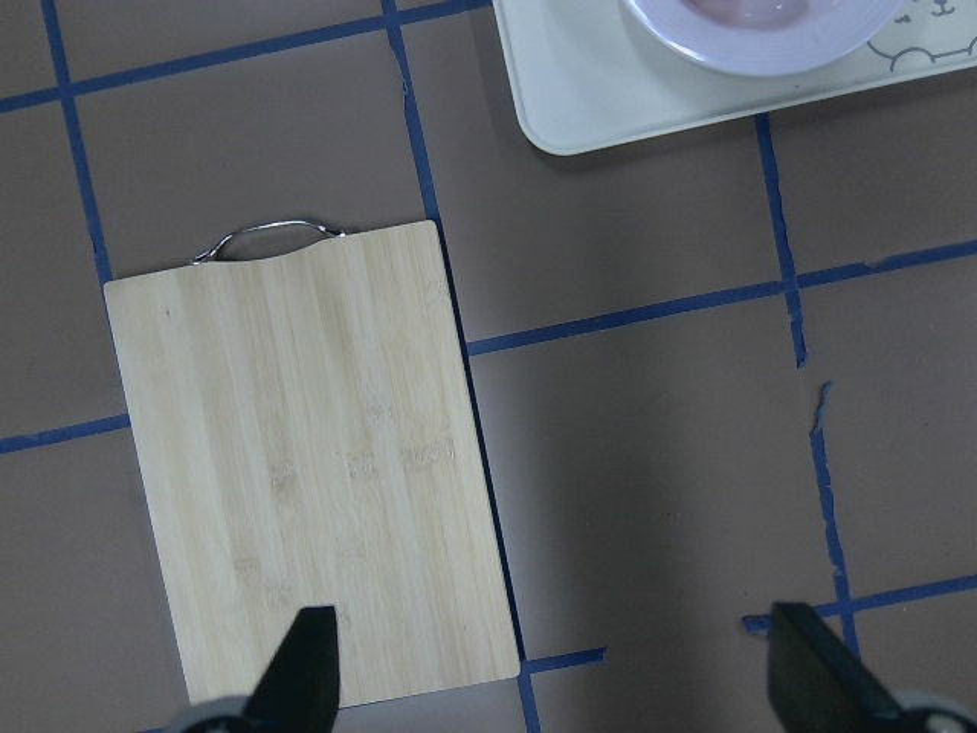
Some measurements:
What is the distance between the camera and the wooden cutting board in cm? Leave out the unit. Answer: 50.8
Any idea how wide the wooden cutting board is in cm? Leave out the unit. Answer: 24.2
